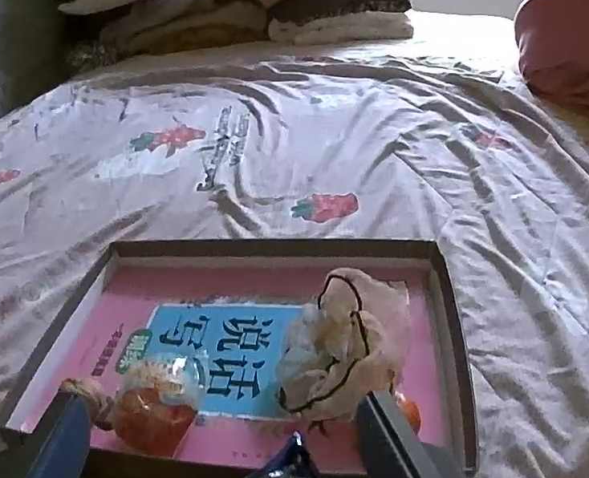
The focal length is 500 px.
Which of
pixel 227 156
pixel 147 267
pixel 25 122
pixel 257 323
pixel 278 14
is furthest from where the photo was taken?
pixel 278 14

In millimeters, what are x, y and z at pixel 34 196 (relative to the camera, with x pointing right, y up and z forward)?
(-344, 62, 590)

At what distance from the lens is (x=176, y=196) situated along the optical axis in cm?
56.2

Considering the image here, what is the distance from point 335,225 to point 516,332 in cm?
21.4

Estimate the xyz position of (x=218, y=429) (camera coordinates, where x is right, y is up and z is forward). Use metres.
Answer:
(-0.046, -0.121, 0.295)

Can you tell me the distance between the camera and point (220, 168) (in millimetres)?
605

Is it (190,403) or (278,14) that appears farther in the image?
(278,14)

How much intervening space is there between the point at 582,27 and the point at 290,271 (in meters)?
0.706

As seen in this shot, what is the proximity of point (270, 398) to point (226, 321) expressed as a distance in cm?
8.8

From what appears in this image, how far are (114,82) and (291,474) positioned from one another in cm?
98.0

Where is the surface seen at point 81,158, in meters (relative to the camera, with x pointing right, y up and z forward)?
(-0.308, 0.122, 0.668)

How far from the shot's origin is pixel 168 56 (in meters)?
1.202

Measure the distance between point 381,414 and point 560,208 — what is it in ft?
1.581

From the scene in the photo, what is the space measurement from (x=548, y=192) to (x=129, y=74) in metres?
0.876

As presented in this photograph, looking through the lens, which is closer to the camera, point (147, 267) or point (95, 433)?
point (95, 433)

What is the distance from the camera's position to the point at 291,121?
2.331ft

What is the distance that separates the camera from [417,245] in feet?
1.363

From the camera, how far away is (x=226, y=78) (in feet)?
3.008

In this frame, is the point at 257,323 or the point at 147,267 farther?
the point at 147,267

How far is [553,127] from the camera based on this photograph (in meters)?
0.617

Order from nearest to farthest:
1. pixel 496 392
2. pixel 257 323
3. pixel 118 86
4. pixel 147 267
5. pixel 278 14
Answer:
pixel 496 392, pixel 257 323, pixel 147 267, pixel 118 86, pixel 278 14

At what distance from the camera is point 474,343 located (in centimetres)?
35.0

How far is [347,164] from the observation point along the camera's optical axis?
59.9 centimetres
